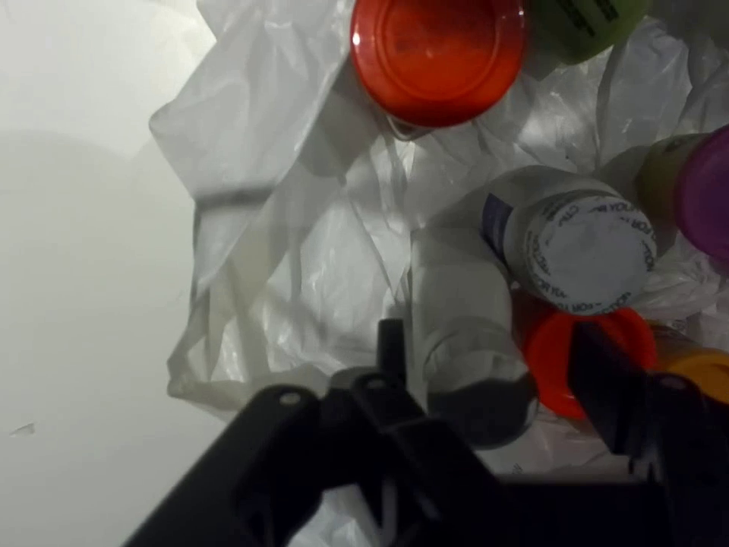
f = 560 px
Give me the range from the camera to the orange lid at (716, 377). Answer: around 0.22 meters
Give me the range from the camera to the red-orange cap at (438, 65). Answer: around 0.14 meters
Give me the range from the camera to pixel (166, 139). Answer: around 0.18 meters
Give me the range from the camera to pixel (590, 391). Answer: around 0.15 meters
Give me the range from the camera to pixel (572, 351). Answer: around 0.16 meters
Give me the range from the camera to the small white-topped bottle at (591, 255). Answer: around 0.17 meters
